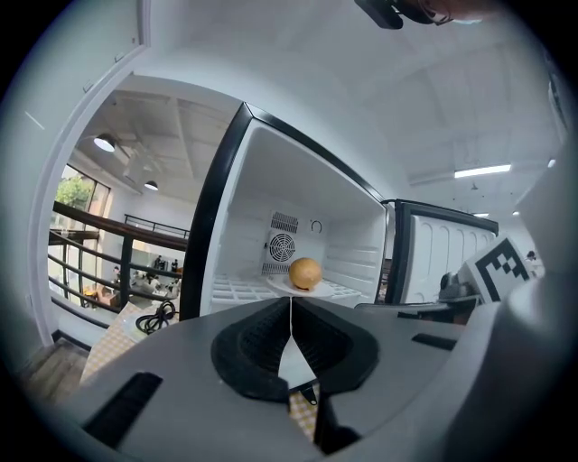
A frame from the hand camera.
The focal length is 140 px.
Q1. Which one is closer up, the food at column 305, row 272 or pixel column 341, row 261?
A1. the food at column 305, row 272

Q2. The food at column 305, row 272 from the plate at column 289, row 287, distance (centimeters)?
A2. roughly 4.6 centimeters

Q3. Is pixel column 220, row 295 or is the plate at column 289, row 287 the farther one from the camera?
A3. the plate at column 289, row 287

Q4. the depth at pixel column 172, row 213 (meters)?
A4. roughly 3.430 meters

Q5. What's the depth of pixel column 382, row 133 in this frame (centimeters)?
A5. roughly 198.9 centimeters

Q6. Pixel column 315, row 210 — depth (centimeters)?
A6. roughly 42.9 centimeters

